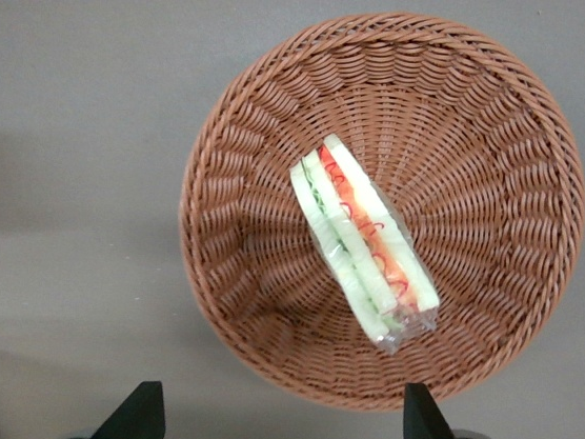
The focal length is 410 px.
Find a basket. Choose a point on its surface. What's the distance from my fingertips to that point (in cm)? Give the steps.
Where the fingertips would meet: pixel (287, 388), depth ≈ 16.3 cm
Basket: pixel (241, 190), depth ≈ 33.1 cm
Ahead = object depth − fingertip depth = 33.1 − 16.3 = 16.8 cm
Right of the fingertips ≈ -5.0 cm
Down from the fingertips ≈ -10.8 cm
Distance = √(ahead² + right² + down²) = √(16.8² + (-5.0)² + (-10.8)²) = 20.6 cm
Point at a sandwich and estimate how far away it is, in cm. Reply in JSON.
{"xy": [361, 242], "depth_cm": 24.9}
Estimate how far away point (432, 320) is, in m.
0.23
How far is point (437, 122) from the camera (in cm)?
31.5
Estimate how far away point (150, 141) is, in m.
0.34
